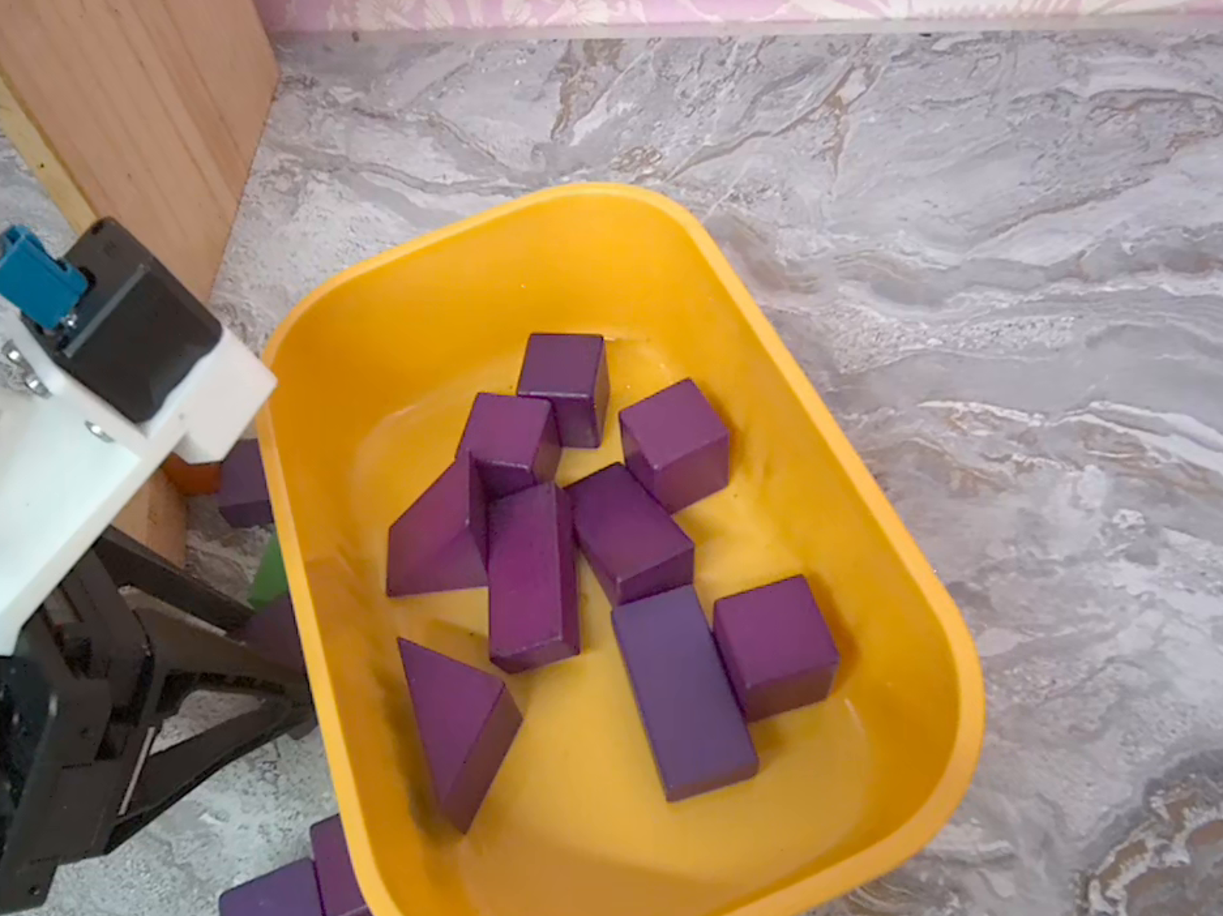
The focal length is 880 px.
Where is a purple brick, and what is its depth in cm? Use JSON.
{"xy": [663, 633], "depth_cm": 28.6}
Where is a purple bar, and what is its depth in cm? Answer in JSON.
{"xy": [533, 568], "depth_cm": 30.1}
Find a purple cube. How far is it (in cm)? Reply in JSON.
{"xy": [672, 427], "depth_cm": 30.6}
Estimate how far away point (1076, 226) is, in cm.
35.8
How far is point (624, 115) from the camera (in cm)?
43.7
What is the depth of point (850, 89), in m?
0.418
